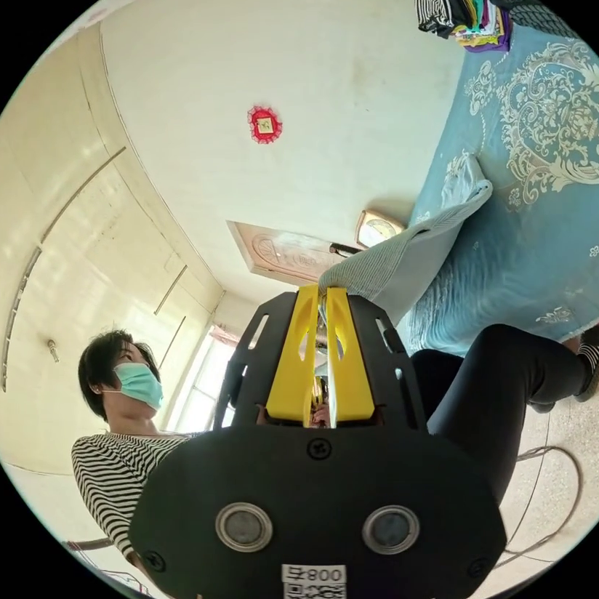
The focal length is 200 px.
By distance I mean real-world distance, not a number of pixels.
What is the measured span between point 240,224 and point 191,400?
370.8cm

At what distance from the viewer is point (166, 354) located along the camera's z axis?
3250mm

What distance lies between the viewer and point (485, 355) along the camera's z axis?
0.834ft

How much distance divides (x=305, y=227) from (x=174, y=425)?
460.1 cm

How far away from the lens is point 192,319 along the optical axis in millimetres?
3698

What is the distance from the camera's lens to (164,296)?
9.560 ft

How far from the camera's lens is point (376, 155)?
3.353ft

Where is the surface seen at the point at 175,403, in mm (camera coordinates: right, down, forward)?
(-2582, 2122, 3501)

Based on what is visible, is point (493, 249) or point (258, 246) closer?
point (493, 249)

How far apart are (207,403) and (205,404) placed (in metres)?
0.058

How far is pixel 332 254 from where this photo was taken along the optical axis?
2202 millimetres

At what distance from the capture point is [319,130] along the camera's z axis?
101.9 centimetres

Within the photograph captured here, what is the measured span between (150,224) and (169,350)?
2.228 meters

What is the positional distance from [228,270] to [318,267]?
1.738 m

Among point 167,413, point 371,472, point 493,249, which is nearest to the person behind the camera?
point 371,472

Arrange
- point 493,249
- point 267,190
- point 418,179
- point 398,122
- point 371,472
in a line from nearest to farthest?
point 371,472 < point 493,249 < point 398,122 < point 418,179 < point 267,190

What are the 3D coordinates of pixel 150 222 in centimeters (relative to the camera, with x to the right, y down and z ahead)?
(-205.0, -100.2, 224.9)

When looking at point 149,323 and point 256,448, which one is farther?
point 149,323

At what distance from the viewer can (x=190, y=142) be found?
1365 millimetres

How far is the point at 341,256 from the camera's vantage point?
7.089 feet

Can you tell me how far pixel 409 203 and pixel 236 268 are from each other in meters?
2.744

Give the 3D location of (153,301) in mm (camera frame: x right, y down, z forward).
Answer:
(-2252, 46, 2722)

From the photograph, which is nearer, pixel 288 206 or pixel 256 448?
pixel 256 448
